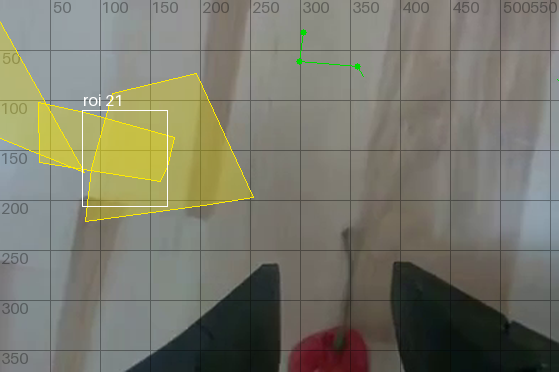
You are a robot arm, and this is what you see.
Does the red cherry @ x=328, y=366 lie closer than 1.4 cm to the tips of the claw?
no
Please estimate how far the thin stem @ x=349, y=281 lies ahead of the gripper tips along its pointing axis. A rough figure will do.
2 cm
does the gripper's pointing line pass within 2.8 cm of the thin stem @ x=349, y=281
yes
